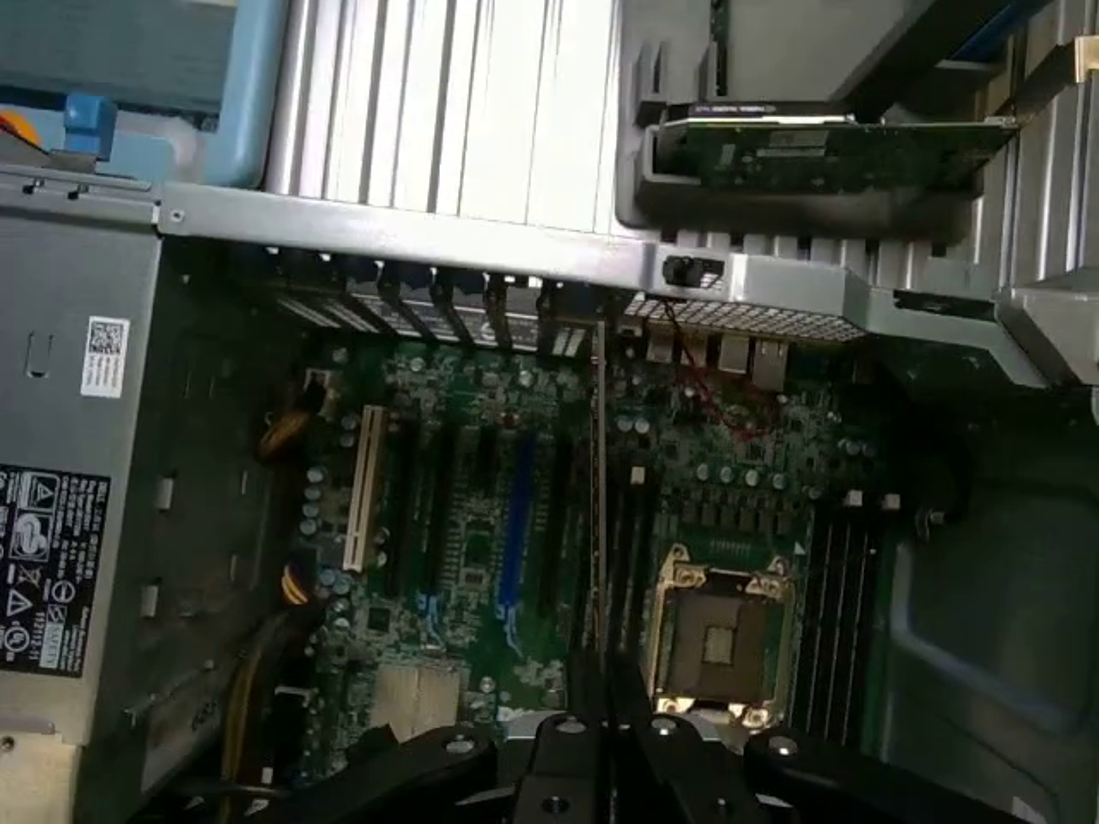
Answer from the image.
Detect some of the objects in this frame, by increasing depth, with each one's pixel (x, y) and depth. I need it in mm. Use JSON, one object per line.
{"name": "blue plastic bin", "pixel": [193, 83], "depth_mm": 353}
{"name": "green computer motherboard", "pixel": [445, 533], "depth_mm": 363}
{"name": "open metal computer case", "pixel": [476, 174], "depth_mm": 387}

